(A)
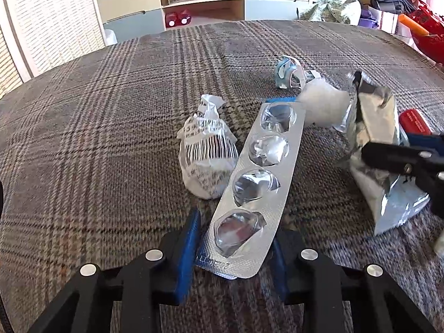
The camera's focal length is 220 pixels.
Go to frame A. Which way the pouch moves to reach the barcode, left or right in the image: left.
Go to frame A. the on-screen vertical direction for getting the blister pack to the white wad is up
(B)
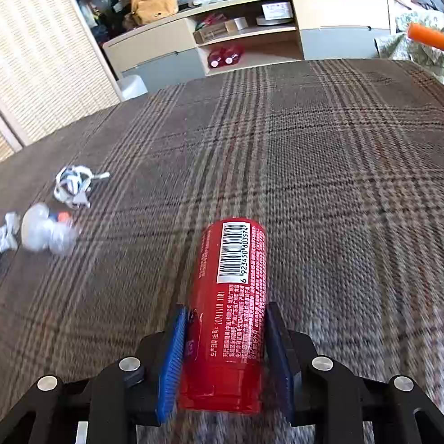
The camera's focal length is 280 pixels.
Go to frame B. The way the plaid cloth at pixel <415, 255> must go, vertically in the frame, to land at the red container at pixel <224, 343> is down.
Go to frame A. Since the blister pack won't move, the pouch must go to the left in the image to meet it.
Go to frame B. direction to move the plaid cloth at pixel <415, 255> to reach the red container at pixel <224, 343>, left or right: left
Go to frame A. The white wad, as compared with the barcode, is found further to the right in the image.
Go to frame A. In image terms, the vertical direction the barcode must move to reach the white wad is up.
